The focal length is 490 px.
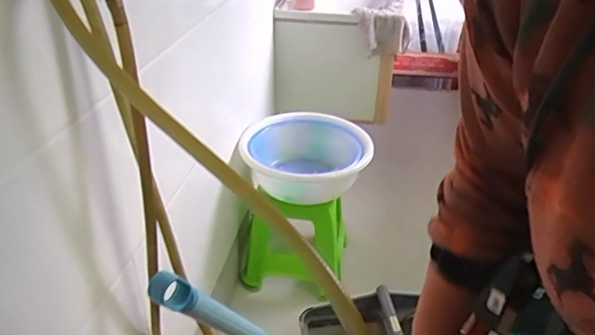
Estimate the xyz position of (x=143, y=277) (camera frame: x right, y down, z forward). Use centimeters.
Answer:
(-28.4, 20.3, 90.9)

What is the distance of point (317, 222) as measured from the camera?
1.525 m

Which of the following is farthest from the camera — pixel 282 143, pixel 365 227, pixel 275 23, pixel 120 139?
pixel 365 227

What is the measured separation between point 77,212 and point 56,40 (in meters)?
0.249

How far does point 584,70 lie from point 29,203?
0.587 m

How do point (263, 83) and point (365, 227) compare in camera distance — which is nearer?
point (263, 83)

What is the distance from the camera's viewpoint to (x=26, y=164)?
1.879 ft

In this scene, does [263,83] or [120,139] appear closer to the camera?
[120,139]

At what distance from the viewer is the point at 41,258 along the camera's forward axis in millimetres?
622

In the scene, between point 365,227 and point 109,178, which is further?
point 365,227

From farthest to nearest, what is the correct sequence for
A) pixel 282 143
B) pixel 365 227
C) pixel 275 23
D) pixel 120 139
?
pixel 365 227, pixel 275 23, pixel 282 143, pixel 120 139

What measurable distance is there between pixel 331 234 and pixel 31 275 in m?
1.083

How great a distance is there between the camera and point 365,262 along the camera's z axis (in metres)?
2.779

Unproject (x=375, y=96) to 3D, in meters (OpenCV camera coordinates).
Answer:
(0.284, -0.259, 1.761)

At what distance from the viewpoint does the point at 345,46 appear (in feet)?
5.610

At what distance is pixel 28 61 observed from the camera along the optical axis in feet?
2.227

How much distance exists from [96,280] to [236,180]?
39.5 centimetres

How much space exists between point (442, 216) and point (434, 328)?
0.104 meters

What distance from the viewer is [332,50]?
172.0 cm

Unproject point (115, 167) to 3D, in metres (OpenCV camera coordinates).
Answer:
(-0.307, 0.000, 0.831)

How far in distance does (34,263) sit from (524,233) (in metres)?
0.557

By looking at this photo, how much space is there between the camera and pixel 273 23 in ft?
5.887

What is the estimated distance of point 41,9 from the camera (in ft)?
2.036
